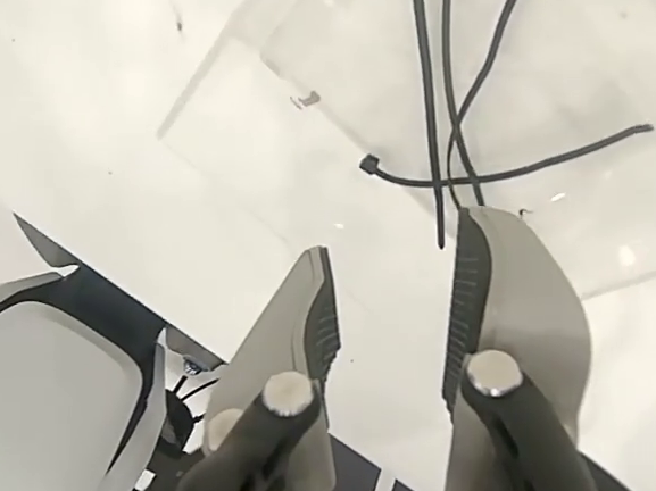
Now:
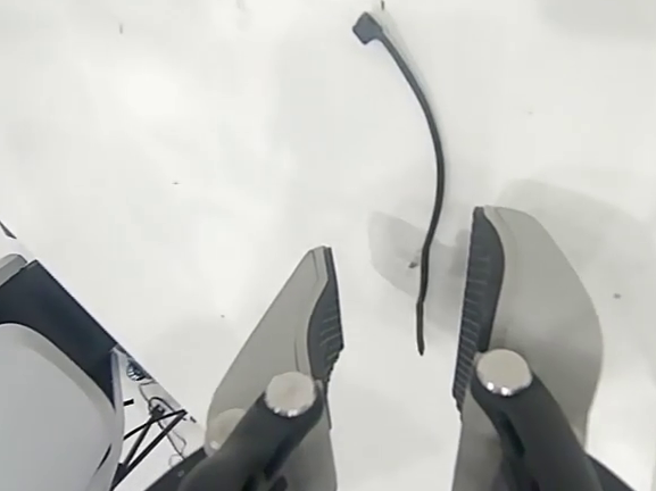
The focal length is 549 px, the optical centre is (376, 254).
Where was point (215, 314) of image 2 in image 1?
[106, 167]
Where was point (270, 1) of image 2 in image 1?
out of view
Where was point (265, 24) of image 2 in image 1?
out of view
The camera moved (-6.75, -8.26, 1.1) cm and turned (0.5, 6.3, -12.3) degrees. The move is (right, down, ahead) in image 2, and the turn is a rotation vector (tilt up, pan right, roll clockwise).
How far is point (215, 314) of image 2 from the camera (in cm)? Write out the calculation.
Same point in image 1: (106, 167)
Lens distortion: too large to triangulate
Depth by eye ≈ 20.0 cm
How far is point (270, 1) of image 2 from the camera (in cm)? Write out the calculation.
Same point in image 1: out of view, so can't triangulate
Depth by eye ≈ 11.0 cm
